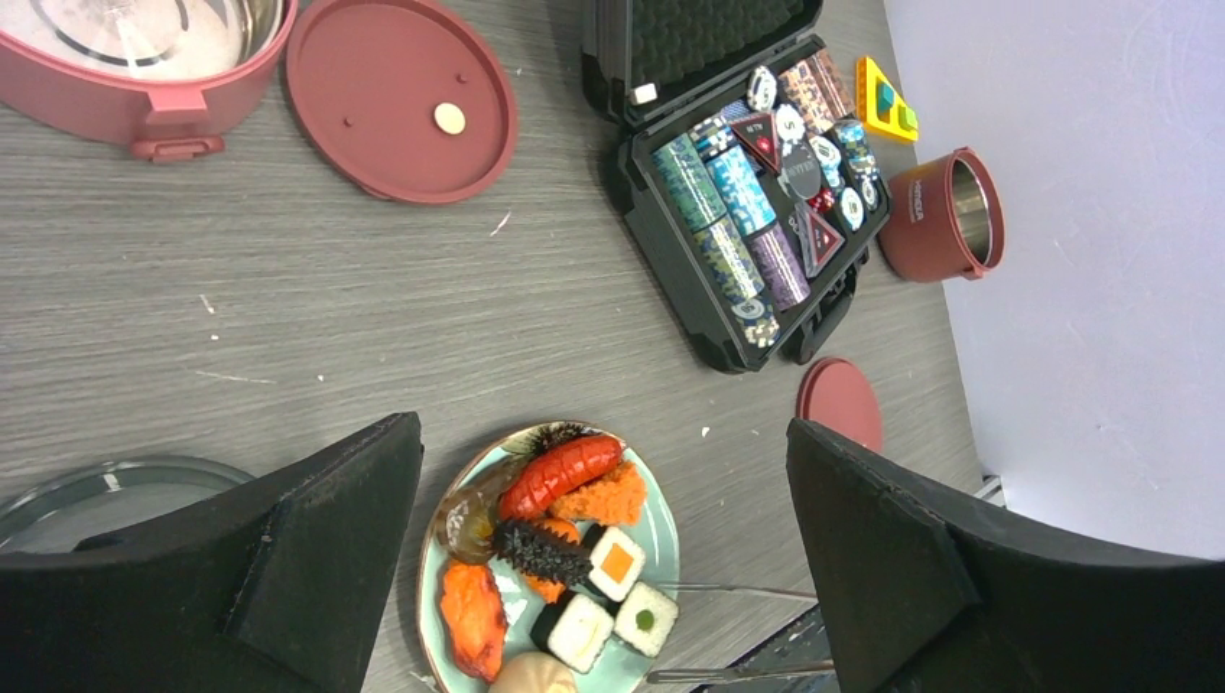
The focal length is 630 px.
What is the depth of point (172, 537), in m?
0.074
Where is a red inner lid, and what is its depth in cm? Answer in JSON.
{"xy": [389, 58], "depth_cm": 39.8}
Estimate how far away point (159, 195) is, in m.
0.315
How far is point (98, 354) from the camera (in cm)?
29.2
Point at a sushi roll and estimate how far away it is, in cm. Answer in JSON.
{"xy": [572, 628], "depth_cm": 39.1}
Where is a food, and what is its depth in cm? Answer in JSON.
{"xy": [470, 605], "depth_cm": 35.4}
